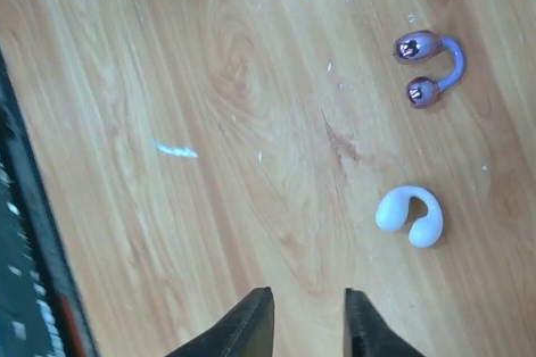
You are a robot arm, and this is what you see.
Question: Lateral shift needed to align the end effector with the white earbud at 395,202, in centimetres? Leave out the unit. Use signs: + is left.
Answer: -3.6

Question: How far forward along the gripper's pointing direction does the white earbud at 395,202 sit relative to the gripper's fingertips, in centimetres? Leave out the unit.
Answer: 6.2

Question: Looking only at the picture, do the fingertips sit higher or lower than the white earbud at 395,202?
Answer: lower

